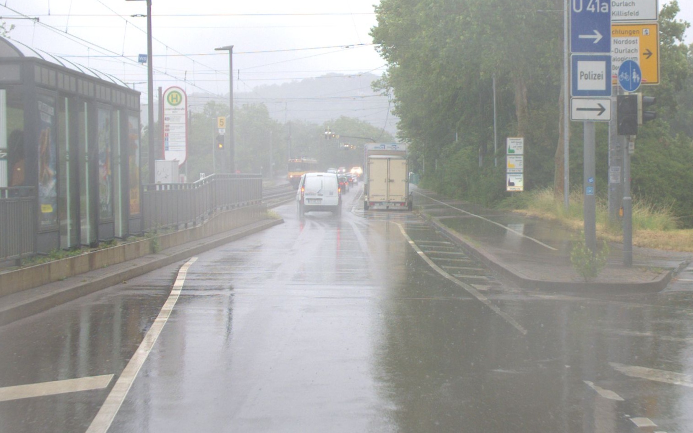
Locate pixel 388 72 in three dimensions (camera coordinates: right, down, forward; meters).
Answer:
(0.60, -2.01, 22.23)

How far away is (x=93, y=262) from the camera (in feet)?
72.6

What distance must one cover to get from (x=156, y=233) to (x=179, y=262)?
180 centimetres

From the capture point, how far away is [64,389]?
11.5 meters

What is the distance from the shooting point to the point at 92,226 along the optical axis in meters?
22.9

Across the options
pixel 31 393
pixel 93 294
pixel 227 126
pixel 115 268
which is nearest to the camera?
pixel 31 393

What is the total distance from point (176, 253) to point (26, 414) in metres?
18.4

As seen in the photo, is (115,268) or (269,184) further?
(269,184)

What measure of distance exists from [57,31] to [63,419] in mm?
6793

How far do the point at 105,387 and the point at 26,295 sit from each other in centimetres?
686

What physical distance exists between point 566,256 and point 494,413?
2.42 metres

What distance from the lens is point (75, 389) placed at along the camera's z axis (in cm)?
1146

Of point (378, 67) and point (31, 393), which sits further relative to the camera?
point (378, 67)

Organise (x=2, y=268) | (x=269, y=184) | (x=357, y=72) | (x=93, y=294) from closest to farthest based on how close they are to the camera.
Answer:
(x=2, y=268) → (x=93, y=294) → (x=357, y=72) → (x=269, y=184)

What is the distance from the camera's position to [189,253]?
2882 centimetres

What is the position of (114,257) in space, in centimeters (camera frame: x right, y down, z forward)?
(-346, 61, 2366)

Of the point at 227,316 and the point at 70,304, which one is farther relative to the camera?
the point at 227,316

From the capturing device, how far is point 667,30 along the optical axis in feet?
134

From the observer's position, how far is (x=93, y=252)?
22.7m

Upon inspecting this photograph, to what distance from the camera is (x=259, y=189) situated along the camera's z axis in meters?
47.5

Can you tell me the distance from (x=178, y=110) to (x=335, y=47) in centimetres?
1347

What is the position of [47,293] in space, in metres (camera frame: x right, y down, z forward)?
(-3.55, 0.91, 18.77)

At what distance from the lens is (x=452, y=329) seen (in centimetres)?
2218
